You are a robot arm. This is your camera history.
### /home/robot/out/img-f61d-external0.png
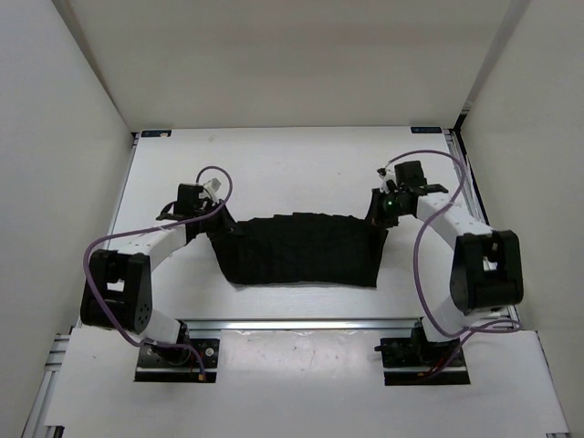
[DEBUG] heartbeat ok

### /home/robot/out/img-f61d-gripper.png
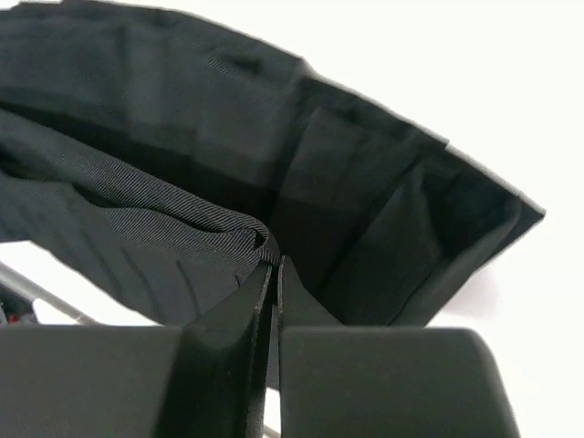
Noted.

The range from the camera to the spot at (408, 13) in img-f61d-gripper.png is six inches.
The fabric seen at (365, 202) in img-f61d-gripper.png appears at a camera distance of seven inches.
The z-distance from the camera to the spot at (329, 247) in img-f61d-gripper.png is eight inches.
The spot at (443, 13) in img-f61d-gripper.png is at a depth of six inches.
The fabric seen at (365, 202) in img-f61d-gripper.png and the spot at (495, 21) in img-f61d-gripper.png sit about four inches from each other.
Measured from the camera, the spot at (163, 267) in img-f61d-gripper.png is nine inches away.
